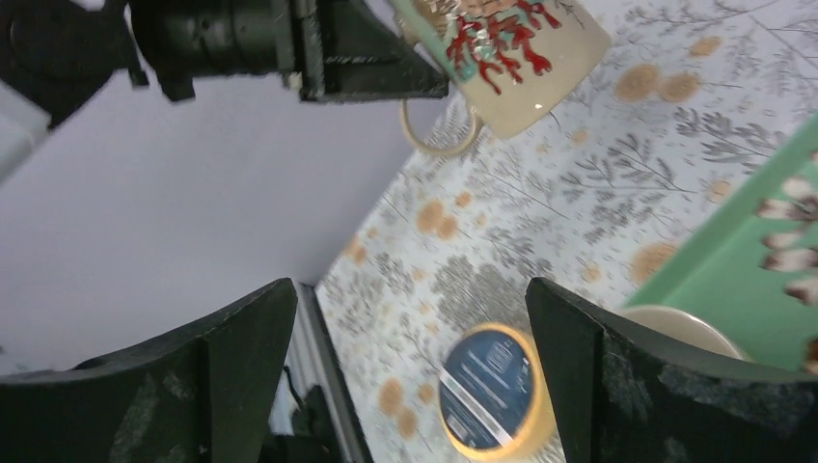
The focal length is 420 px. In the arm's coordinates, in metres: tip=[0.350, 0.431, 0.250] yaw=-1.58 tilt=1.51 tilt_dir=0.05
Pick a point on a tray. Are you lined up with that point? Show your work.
Tray: pixel (737, 279)
Going straight down, the gripper lands at: (645, 399)
Error right in the picture ~ 0.079 m
Error up in the picture ~ 0.061 m
Picture right, in the arm's axes = (cos(yaw), sin(yaw)) = (cos(-1.58), sin(-1.58)) = (-0.009, -1.000)
Picture up, in the arm's axes = (-sin(yaw), cos(yaw)) = (1.000, -0.009)
Move = error right * picture right + error up * picture up = 0.079 * (-0.009, -1.000) + 0.061 * (1.000, -0.009) = (0.060, -0.080) m
Target = tip + move = (0.350, 0.431) + (0.060, -0.080) = (0.410, 0.351) m
Distance to move = sqrt(0.060**2 + (-0.080)**2) = 0.100 m
Lined up (within 0.02 m)? 0.100 >= 0.02, so no
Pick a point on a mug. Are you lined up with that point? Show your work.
Mug: pixel (518, 48)
Going straight down, the gripper lands at: (645, 399)
Error right in the picture ~ 0.045 m (measured in the arm's xy plane; from this camera angle, the point appears left of the landing spot)
Error up in the picture ~ 0.151 m
Picture right, in the arm's axes = (cos(yaw), sin(yaw)) = (cos(-1.58), sin(-1.58)) = (-0.009, -1.000)
Picture up, in the arm's axes = (-sin(yaw), cos(yaw)) = (1.000, -0.009)
Move = error right * picture right + error up * picture up = 0.045 * (-0.009, -1.000) + 0.151 * (1.000, -0.009) = (0.151, -0.046) m
Target = tip + move = (0.350, 0.431) + (0.151, -0.046) = (0.501, 0.385) m
Distance to move = sqrt(0.151**2 + (-0.046)**2) = 0.158 m
Lined up (within 0.02 m)? 0.158 >= 0.02, so no
